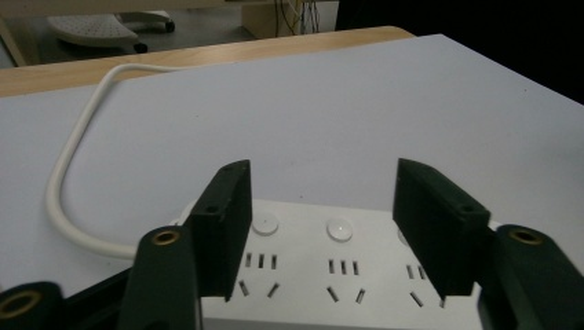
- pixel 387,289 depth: 0.147 meters.
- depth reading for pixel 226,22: 2.117 meters.
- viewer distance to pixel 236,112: 0.286 meters.
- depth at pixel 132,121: 0.257 meters.
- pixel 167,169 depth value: 0.224 meters.
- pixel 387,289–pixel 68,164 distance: 0.226 meters.
